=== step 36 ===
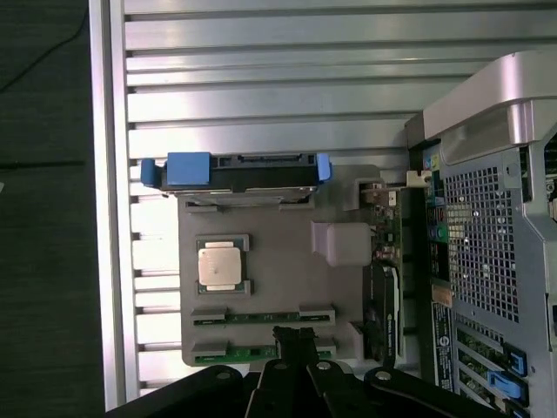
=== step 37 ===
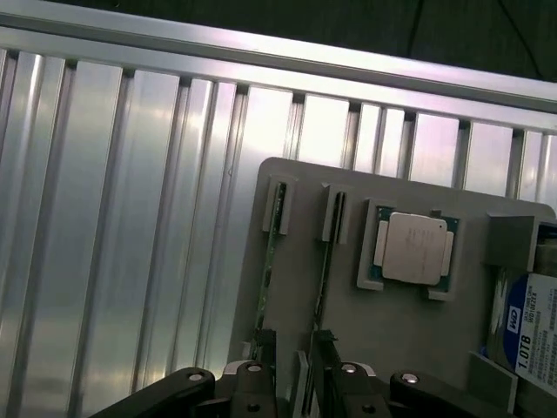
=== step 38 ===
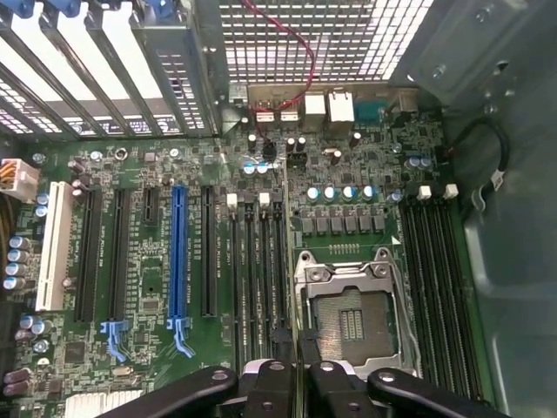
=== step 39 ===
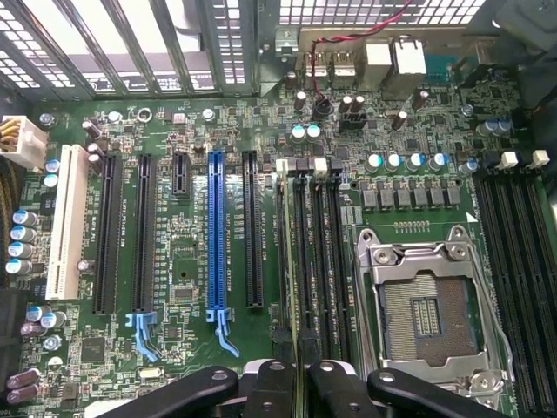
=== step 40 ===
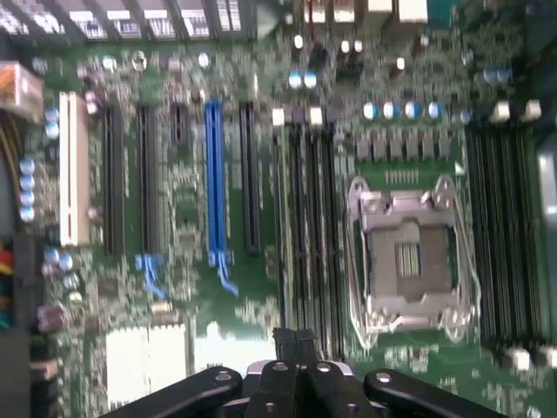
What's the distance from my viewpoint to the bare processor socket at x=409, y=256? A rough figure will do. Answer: 21 centimeters
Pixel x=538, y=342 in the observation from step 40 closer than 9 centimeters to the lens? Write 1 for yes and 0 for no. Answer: 0
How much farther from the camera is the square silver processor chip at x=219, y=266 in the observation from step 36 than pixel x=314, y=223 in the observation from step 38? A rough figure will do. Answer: 10 centimeters
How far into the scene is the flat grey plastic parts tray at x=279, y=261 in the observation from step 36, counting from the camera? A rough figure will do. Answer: 36 centimeters
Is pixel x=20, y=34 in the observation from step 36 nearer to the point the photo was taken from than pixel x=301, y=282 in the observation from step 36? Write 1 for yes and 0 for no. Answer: 0
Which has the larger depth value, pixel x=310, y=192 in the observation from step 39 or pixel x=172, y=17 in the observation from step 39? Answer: Pixel x=310, y=192 in the observation from step 39
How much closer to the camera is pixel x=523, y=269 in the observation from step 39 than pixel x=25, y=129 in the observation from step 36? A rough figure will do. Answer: 101 centimeters
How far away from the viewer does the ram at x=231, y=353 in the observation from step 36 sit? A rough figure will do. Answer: 35 centimeters
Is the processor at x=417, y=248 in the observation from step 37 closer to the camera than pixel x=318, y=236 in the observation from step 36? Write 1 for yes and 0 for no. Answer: 1
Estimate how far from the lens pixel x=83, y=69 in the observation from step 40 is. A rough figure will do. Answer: 21 centimeters
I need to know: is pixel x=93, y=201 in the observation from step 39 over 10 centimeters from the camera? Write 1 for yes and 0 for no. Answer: 1
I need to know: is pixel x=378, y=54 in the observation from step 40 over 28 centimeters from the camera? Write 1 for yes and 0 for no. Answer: 0
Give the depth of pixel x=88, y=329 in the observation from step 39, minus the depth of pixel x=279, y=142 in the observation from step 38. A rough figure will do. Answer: -8 centimeters
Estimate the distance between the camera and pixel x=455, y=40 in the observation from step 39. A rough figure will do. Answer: 21 centimeters
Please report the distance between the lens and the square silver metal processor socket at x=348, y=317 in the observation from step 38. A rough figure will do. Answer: 23 centimeters
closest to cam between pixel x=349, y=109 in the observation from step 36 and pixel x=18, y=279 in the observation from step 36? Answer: Pixel x=349, y=109 in the observation from step 36
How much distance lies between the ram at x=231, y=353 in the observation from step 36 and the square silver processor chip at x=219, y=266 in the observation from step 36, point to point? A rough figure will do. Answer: 9 centimeters
